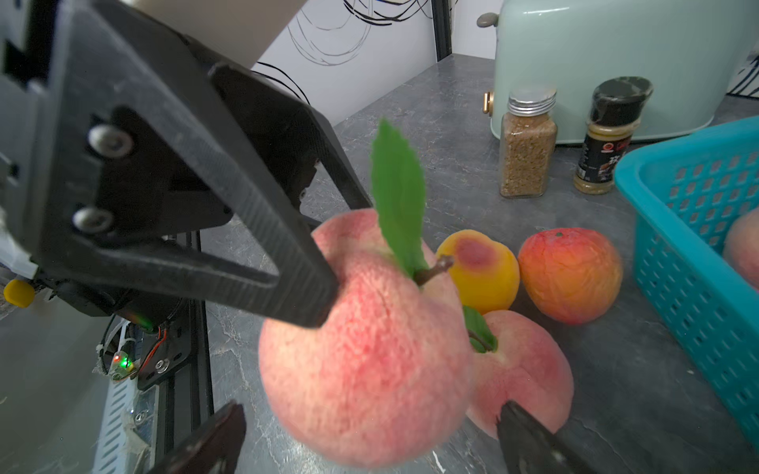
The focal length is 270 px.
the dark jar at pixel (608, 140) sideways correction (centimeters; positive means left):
-23
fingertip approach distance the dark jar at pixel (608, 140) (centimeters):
21
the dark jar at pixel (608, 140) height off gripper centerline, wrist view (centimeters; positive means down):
-5
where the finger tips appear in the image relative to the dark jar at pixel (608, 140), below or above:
below
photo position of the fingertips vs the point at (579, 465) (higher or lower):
higher
